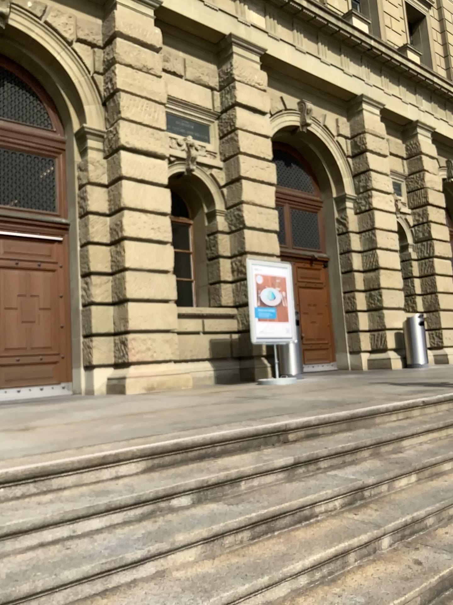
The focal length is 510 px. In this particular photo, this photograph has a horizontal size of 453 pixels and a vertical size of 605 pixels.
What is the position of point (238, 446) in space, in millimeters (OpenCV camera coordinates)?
(81, 953, 3219)

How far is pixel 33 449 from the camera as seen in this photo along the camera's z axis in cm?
268

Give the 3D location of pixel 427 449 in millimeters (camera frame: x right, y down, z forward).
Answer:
(1456, 1104, 3670)

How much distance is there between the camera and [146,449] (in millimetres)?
2896

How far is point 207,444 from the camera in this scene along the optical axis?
312 cm

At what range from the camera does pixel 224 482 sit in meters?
2.80

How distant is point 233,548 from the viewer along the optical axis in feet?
7.52

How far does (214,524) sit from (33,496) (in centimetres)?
84

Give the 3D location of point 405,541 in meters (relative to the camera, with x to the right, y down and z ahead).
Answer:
(0.90, 1.23, 2.55)

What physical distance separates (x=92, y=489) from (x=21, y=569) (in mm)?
563

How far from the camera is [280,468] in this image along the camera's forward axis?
3.09 m

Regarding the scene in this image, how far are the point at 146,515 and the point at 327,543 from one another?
851 mm

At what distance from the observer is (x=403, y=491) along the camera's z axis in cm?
303

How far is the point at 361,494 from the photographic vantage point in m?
2.94

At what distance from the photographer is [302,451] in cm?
329
